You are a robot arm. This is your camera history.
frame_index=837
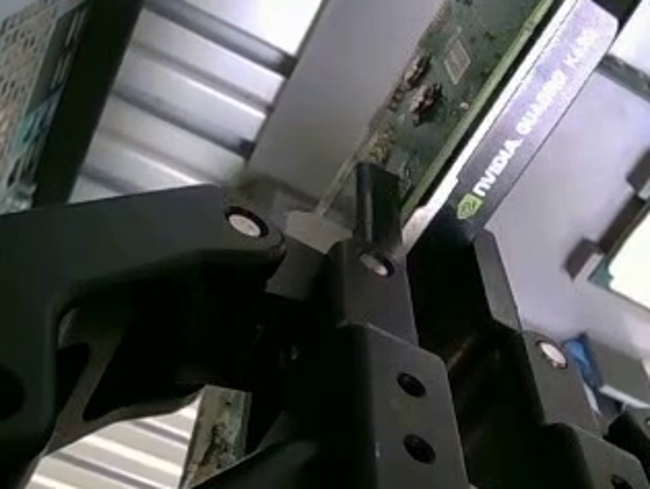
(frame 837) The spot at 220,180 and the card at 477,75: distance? 22.4 centimeters.
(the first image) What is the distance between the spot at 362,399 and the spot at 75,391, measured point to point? 3.3 centimeters.
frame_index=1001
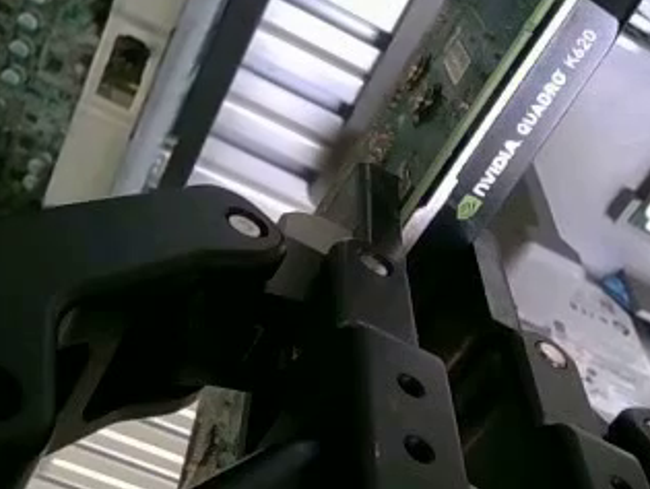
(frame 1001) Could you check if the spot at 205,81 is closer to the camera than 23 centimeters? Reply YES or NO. NO.
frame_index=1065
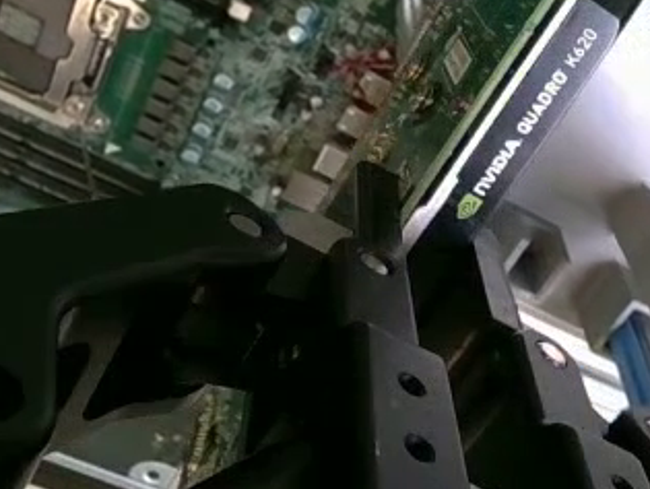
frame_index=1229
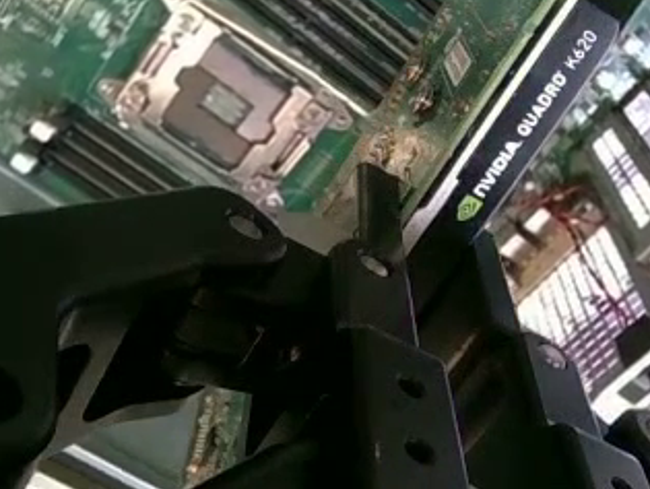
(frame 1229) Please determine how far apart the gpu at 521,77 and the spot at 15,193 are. 32.4 centimeters.
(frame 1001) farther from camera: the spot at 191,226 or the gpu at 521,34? The gpu at 521,34.
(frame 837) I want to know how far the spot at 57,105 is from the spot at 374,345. 25.2 centimeters.
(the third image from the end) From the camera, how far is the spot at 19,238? 8.6 centimeters.
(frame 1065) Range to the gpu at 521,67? 12.5 centimeters.
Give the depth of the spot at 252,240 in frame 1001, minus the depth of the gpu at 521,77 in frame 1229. -2.1 centimeters.
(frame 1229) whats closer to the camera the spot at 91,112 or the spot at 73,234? The spot at 73,234.
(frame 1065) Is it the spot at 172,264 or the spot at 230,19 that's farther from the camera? The spot at 230,19.
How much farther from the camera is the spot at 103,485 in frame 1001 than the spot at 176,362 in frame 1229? 43.0 centimeters.
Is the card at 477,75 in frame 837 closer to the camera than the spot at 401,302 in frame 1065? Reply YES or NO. NO.
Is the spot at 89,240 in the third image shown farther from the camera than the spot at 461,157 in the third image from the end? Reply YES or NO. NO.
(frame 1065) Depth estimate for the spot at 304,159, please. 37.9 centimeters.
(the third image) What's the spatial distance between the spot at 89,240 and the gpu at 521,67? 7.1 centimeters.
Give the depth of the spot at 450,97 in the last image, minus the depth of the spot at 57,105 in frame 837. -17.0 centimeters.
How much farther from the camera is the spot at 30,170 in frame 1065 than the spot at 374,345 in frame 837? 31.5 centimeters.
